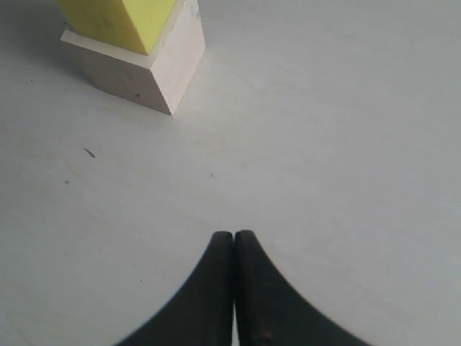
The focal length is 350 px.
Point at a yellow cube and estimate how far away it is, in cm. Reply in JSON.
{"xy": [128, 24], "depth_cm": 23.7}
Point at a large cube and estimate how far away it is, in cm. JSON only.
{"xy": [153, 81], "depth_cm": 28.1}
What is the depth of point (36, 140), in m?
0.340
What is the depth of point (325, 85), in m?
0.341
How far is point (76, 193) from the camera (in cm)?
32.1
